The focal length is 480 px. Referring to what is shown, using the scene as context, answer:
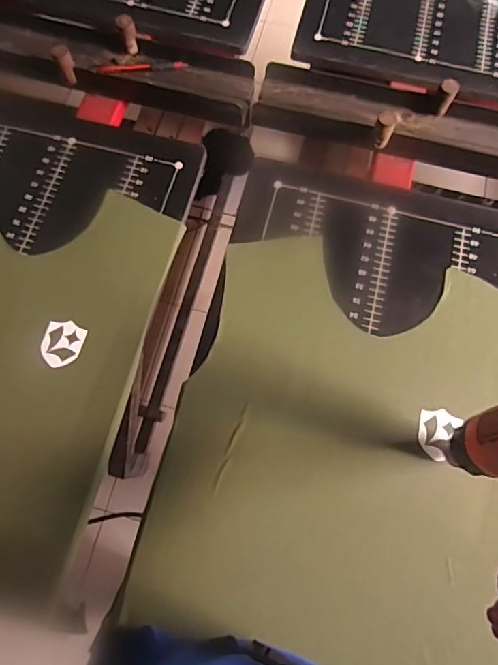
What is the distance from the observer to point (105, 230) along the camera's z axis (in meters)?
0.626

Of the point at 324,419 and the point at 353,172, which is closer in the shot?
the point at 324,419

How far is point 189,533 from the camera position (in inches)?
21.26

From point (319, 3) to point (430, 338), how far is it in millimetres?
559

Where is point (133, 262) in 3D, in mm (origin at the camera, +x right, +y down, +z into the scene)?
(-150, -93, 611)

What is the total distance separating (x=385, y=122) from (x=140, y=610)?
642 millimetres

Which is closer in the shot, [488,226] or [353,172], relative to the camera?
[488,226]

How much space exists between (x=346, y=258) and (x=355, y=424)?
21.1cm

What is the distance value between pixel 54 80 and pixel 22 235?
0.791 ft

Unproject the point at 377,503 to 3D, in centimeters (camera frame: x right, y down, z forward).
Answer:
(14.4, 18.8, 55.8)

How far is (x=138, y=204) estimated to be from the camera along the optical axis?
2.049 ft

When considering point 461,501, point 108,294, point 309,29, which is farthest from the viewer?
point 309,29

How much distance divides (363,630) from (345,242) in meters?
0.438

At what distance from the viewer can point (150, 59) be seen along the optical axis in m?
0.683

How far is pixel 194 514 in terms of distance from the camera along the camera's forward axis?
0.546 metres

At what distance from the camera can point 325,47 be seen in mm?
706

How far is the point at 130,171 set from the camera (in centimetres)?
63.4

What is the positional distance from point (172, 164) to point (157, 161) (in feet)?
0.071

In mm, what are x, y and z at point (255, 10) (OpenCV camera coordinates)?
(11, -516, 722)

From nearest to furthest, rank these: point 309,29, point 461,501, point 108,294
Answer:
1. point 461,501
2. point 108,294
3. point 309,29

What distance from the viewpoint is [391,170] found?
0.670 m

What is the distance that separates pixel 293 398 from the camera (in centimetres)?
58.0

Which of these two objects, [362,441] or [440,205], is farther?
[440,205]
